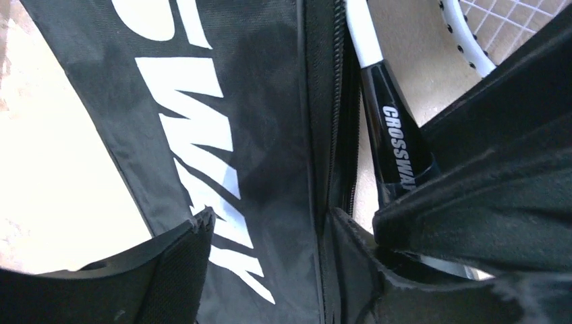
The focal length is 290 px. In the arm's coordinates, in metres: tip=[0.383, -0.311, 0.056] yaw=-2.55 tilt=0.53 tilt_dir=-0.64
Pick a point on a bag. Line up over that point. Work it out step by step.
Bag: at (215, 82)
Going straight down, the gripper lands at: (275, 213)
Offset right in the picture ≈ -0.026 m
Offset up in the picture ≈ 0.064 m
Picture right, in the arm's axes = (cos(yaw), sin(yaw)) = (cos(-2.55), sin(-2.55)) = (-0.830, -0.558)
Picture up, in the arm's axes = (-sin(yaw), cos(yaw)) = (0.558, -0.830)
Move = offset right × picture right + offset up × picture up = -0.026 × (-0.830, -0.558) + 0.064 × (0.558, -0.830) = (0.057, -0.039) m
New position = tip + move = (0.383, -0.311) + (0.057, -0.039) = (0.440, -0.350) m
Length of the move = √(0.057² + (-0.039)²) = 0.069 m
Lined up already (within 0.02 m)? 0.069 ≥ 0.02, so no
